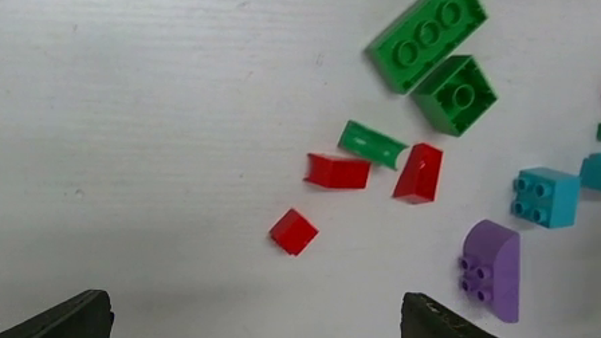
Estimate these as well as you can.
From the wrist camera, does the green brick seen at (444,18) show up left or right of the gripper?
right
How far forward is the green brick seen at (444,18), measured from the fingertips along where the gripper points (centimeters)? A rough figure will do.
19 centimeters
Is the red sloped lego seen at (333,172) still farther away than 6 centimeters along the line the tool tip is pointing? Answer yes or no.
yes
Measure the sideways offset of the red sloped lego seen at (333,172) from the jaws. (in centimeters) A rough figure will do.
right 4 centimeters
